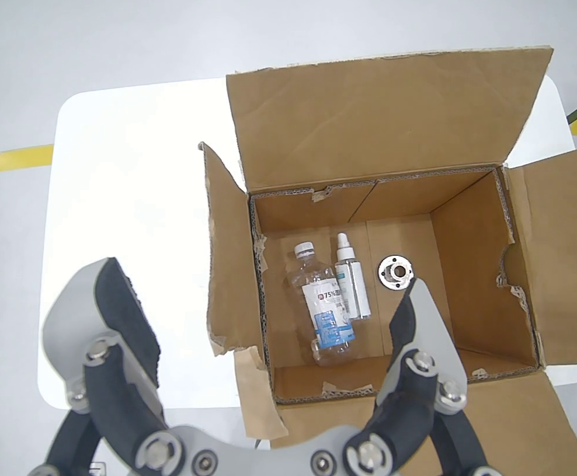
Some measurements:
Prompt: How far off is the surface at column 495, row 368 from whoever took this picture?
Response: ~0.311 metres

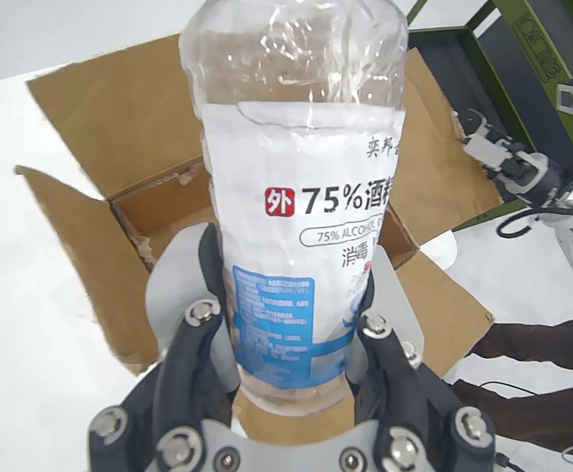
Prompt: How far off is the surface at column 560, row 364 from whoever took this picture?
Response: ~0.837 metres

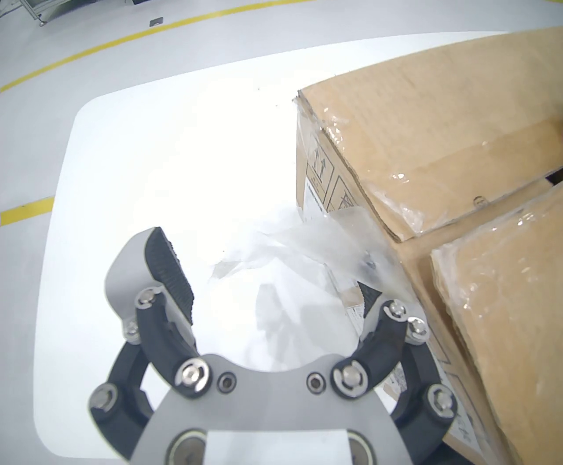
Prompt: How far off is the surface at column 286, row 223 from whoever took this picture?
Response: ~0.281 metres

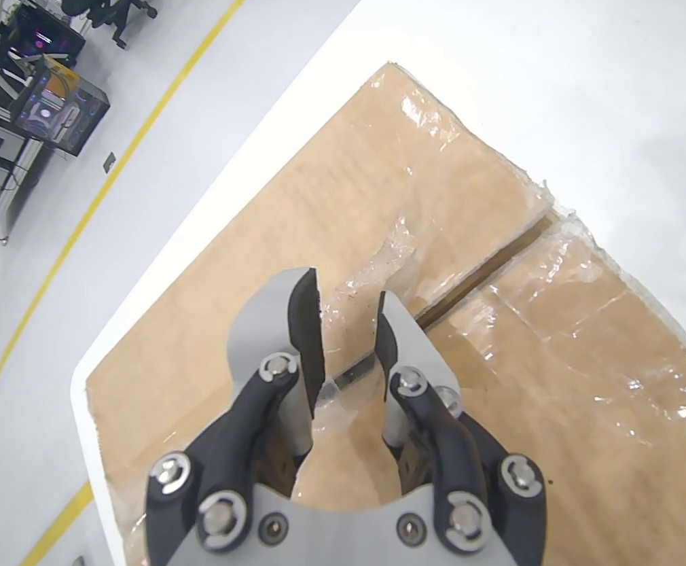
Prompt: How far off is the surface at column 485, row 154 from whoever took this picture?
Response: ~0.131 metres

